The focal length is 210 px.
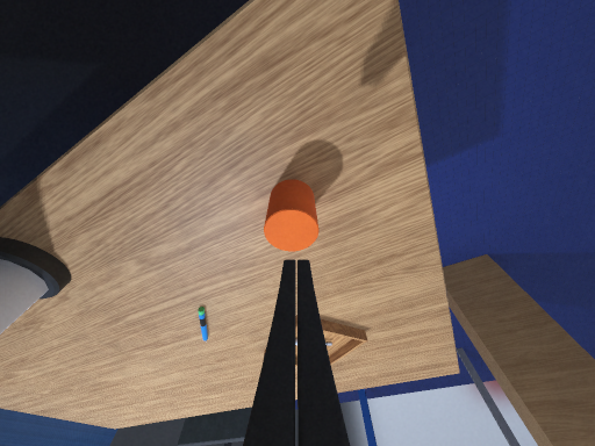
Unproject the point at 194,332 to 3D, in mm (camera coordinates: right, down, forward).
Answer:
(-178, 190, 360)

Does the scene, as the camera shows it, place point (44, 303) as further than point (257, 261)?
Yes

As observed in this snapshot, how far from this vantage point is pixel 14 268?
8.68 inches

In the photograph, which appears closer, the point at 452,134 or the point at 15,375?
the point at 15,375

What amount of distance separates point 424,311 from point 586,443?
4.380 ft

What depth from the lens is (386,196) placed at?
0.654 ft

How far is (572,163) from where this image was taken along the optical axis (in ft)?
3.649

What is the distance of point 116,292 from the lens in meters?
0.288

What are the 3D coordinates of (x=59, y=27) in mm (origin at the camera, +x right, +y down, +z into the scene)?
(-242, -200, 211)

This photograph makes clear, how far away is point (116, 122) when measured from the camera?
6.23 inches

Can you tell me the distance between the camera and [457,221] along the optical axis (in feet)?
4.403

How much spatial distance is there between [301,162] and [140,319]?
364 millimetres

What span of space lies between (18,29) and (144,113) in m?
0.169

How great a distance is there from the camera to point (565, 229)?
54.73 inches

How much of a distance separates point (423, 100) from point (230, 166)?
1097mm

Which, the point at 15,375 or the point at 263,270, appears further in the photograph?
the point at 15,375

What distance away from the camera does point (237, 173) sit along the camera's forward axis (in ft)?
0.604
